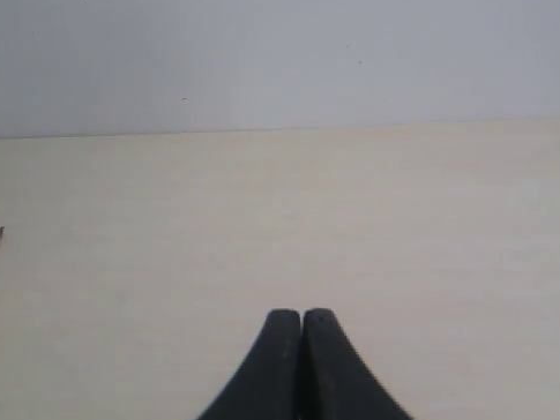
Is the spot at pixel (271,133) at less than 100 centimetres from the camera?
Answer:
yes
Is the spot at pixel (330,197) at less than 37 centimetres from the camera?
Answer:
no
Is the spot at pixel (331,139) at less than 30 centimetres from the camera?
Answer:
no
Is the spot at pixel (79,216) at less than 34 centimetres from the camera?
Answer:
no
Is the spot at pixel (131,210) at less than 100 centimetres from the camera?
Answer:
yes
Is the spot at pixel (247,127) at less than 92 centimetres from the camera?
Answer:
yes
